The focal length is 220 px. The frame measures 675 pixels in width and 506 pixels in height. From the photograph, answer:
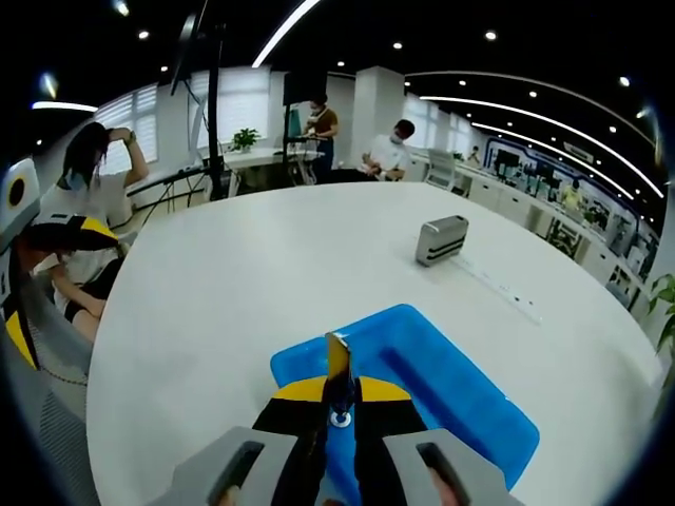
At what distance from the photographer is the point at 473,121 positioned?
13.837 feet

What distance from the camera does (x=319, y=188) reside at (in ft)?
2.298

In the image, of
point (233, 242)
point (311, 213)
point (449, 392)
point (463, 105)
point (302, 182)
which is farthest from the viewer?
point (463, 105)

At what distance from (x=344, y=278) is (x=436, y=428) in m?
0.213

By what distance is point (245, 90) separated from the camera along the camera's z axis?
278.0 cm

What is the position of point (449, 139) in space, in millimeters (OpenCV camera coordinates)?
(2768, -3255, 4438)

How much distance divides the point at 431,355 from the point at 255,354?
156 millimetres

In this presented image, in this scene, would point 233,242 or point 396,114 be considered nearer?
point 233,242

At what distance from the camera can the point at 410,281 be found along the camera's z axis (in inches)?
11.85

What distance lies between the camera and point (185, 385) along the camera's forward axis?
0.145 m

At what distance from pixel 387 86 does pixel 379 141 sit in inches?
72.77

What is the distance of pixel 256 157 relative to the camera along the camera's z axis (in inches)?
65.34

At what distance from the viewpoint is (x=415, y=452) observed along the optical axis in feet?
0.141

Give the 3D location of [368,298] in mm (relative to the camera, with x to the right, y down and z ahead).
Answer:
(34, 37, 267)

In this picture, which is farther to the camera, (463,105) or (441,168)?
(463,105)

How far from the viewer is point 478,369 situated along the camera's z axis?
0.415 ft

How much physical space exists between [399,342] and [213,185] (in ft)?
2.823

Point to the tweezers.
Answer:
(338,364)
